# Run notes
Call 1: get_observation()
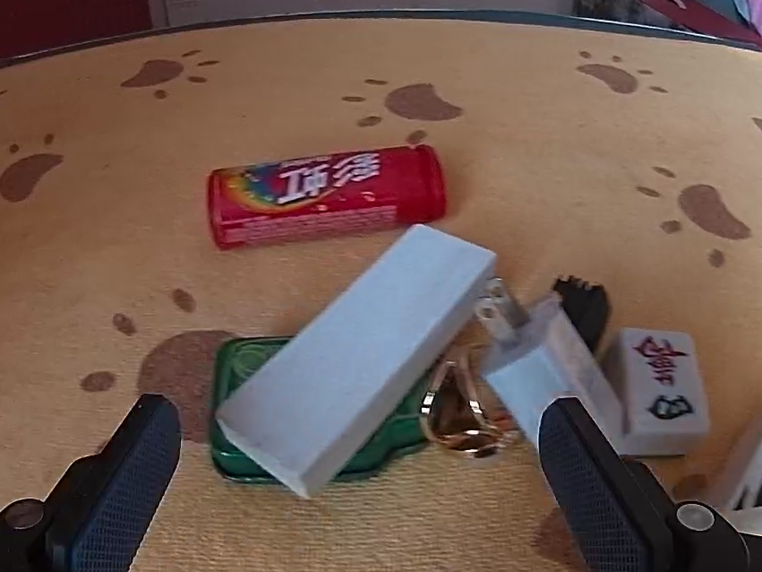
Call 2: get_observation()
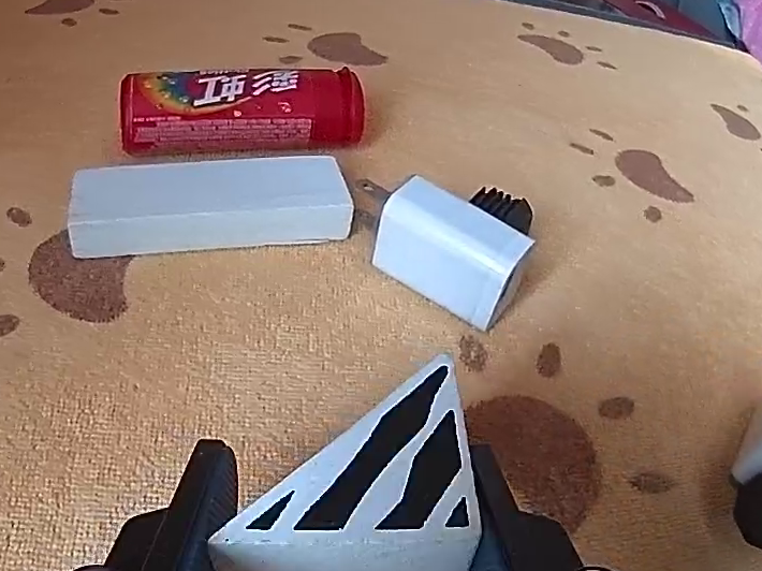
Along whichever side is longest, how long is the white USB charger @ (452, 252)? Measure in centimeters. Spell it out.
Five centimetres.

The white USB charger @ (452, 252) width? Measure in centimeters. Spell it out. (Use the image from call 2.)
Three centimetres.

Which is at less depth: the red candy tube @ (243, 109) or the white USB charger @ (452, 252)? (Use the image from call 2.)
The white USB charger.

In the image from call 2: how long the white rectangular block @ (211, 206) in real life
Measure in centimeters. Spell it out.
Nine centimetres.

